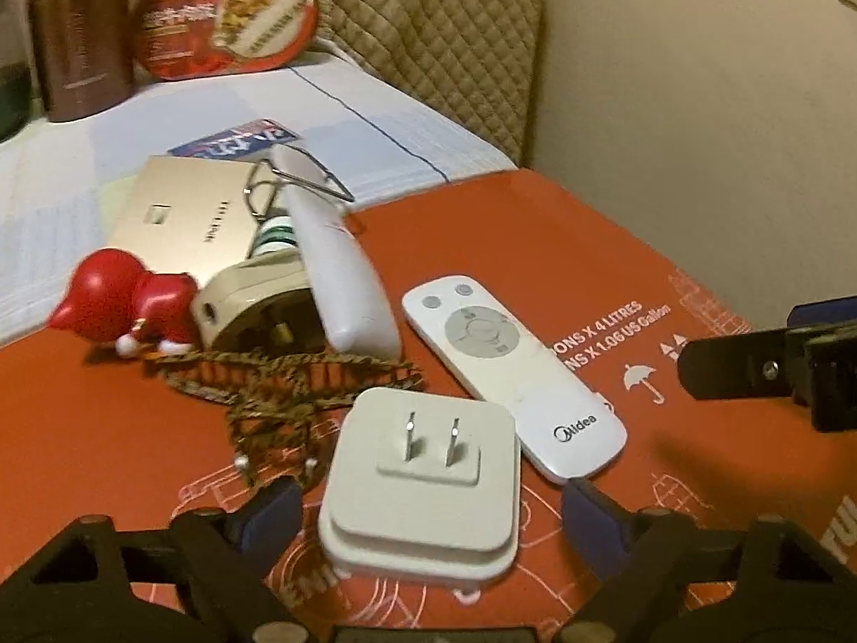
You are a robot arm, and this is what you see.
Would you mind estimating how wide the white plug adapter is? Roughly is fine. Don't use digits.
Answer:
Six centimetres.
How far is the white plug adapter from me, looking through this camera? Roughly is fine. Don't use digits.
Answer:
Fifteen centimetres.
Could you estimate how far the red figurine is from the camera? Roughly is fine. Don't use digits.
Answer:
Twenty centimetres.
